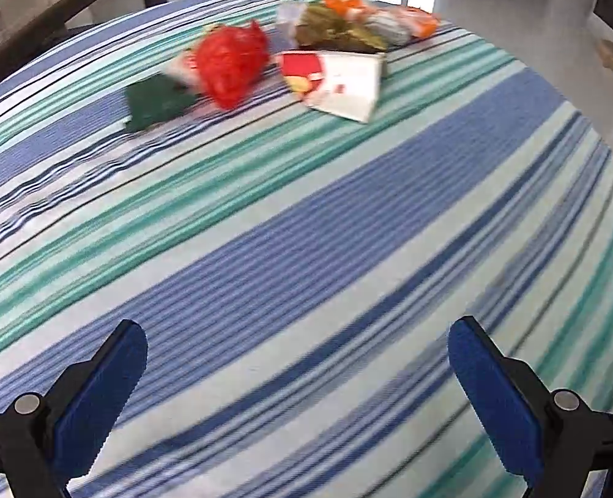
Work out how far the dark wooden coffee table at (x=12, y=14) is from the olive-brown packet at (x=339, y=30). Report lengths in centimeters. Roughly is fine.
65 centimeters.
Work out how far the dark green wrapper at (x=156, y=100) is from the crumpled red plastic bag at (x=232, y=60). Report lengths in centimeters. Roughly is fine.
6 centimeters.
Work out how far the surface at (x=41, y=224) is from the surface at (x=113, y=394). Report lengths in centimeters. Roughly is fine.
16 centimeters.
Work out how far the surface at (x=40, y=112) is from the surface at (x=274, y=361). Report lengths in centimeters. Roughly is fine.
31 centimeters.
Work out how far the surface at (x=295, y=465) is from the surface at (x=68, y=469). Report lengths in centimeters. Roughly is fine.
9 centimeters.
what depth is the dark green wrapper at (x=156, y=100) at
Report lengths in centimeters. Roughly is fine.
23 centimeters.
